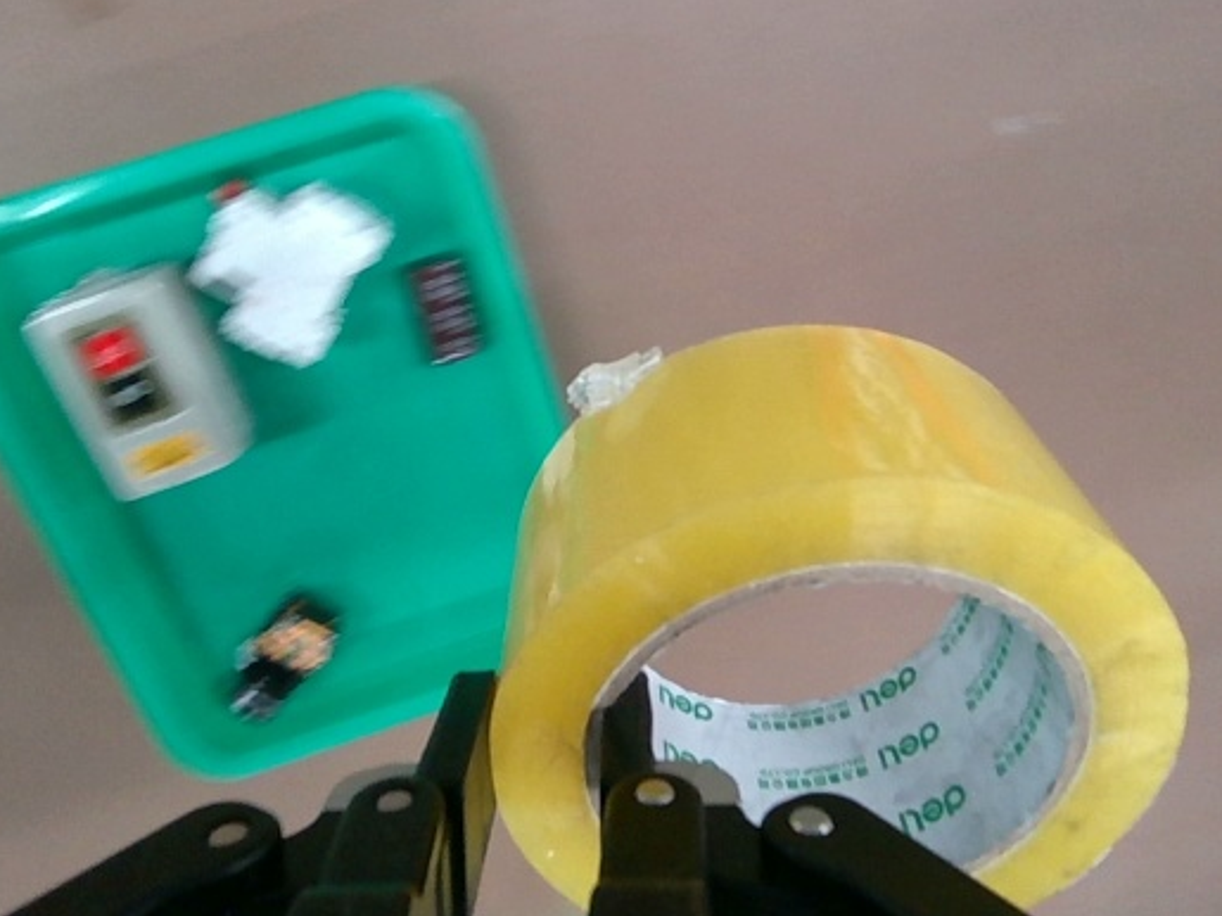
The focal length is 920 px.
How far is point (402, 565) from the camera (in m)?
0.522
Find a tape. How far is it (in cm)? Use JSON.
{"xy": [798, 454], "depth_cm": 13.2}
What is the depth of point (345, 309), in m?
0.470
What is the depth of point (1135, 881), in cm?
72.0
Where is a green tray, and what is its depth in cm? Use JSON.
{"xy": [376, 490], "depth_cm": 50.5}
